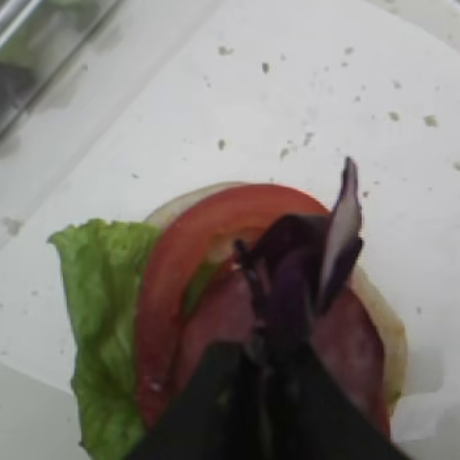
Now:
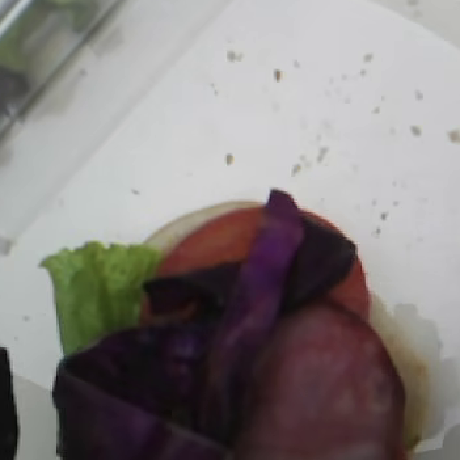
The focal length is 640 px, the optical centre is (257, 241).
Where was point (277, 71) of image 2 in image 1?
[264, 64]
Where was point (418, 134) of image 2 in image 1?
[396, 119]
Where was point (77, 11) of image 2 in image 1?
[79, 11]
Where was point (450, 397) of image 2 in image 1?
[429, 362]
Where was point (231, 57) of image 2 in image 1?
[222, 51]
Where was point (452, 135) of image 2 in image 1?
[428, 120]
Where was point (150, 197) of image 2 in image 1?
[148, 181]
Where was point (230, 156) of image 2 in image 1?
[222, 142]
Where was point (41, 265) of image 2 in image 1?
[49, 241]
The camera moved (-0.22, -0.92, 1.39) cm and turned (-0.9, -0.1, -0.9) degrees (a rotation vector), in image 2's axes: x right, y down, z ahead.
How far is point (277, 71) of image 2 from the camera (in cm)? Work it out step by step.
In image 1: (264, 64)
Lens distortion: small
Corrected for the turn = (264, 64) rotated by (0.9, 0.1, 0.9) degrees = (268, 53)
Parallax in y = 53 - 71 = -18 px
Pixels from centre = 53 - 241 = -188 px
Depth = (focal length * move down - pixels from centre * move ahead) / parallax = (640 * (-0.92) - (-188) * 1.39) / (-18) = (-588.8 - (-261.32)) / (-18) = -327.48 / (-18) = 18.2 cm
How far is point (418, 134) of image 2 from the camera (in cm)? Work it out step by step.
In image 1: (396, 119)
Lens distortion: small
Corrected for the turn = (396, 119) rotated by (0.9, 0.1, 0.9) degrees = (400, 111)
Parallax in y = 111 - 134 = -23 px
Pixels from centre = 111 - 241 = -130 px
Depth = (focal length * move down - pixels from centre * move ahead) / parallax = (640 * (-0.92) - (-130) * 1.39) / (-23) = (-588.8 - (-180.7)) / (-23) = -408.1 / (-23) = 17.7 cm
